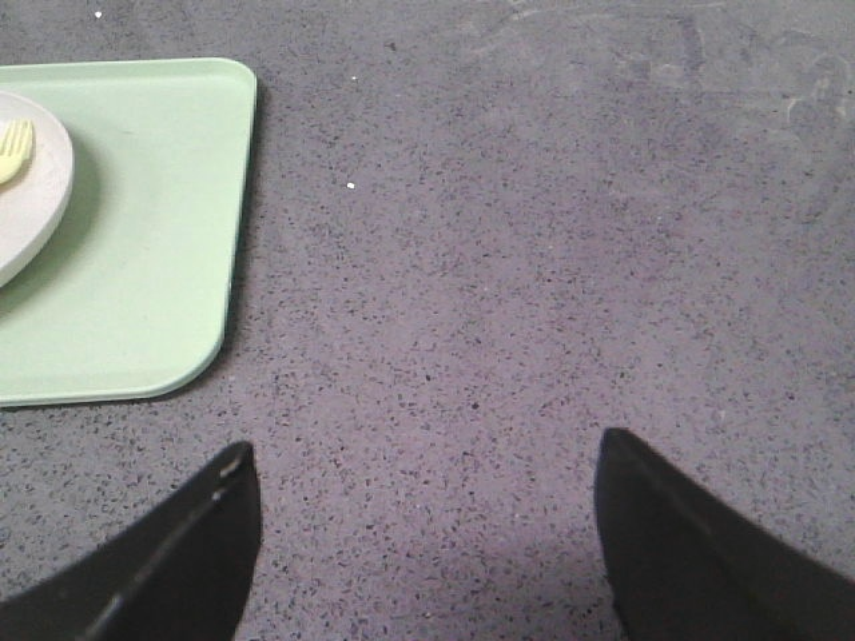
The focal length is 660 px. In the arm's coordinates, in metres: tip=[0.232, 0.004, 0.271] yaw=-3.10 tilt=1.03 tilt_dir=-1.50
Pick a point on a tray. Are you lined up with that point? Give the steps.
Tray: at (146, 267)
Spot straight below the gripper: below the image
Offset right in the image ~ -0.163 m
Offset up in the image ~ 0.193 m
Image right, in the arm's axes = (cos(yaw), sin(yaw)) = (cos(-3.10), sin(-3.10)) = (-0.999, -0.042)
Image up, in the arm's axes = (-sin(yaw), cos(yaw)) = (0.042, -0.999)
Move = offset right * image right + offset up * image up = -0.163 * (-0.999, -0.042) + 0.193 * (0.042, -0.999) = (0.171, -0.186) m
New position = tip + move = (0.232, 0.004) + (0.171, -0.186) = (0.403, -0.182) m
Length of the move = sqrt(0.171**2 + (-0.186)**2) = 0.253 m
Lined up (within 0.02 m)? 0.253 >= 0.02, so no
